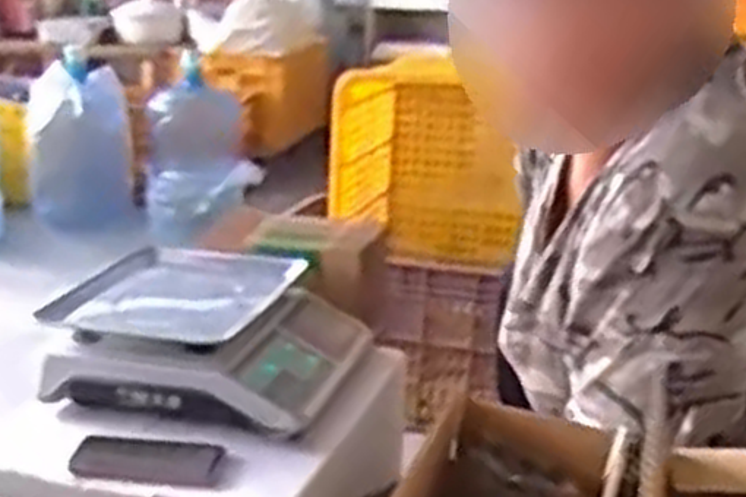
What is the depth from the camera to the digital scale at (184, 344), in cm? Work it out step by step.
Edges: (38, 310), (360, 361)
Real size across the view ≈ 40.6 cm
Size in the image = √((360 - 38)² + (361 - 310)²) = 326 px
Focal length ≈ 1150 px
Depth = focal length · real size / size in the image = 1150 · 40.6 / 326 = 143.2 cm
